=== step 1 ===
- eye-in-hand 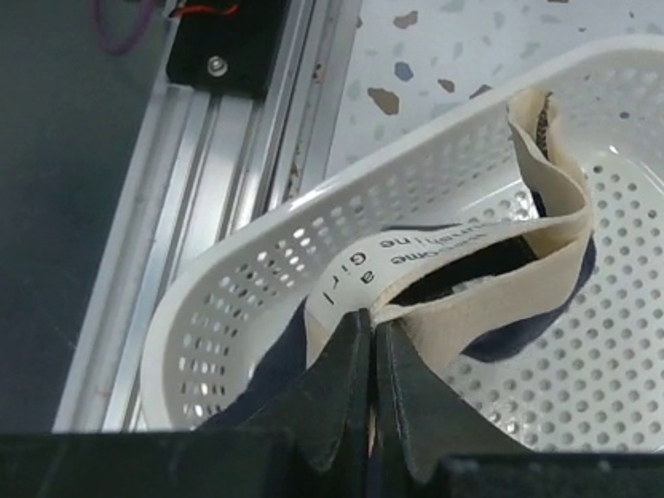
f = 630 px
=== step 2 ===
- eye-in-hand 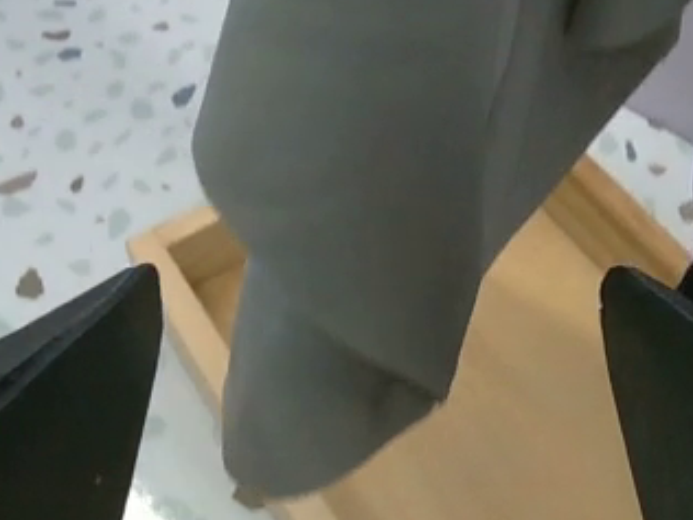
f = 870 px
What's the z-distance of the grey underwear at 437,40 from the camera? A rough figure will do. 96 mm
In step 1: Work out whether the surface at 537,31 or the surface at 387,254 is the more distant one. The surface at 537,31
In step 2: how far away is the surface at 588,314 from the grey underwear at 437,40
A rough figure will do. 390 mm
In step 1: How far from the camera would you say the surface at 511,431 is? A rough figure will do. 356 mm
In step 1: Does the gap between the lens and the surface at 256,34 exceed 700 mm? No
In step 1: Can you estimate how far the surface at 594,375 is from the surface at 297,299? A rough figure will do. 183 mm
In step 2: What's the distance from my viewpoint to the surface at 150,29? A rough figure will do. 591 mm
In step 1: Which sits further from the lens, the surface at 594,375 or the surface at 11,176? The surface at 11,176
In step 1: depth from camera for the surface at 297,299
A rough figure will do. 383 mm
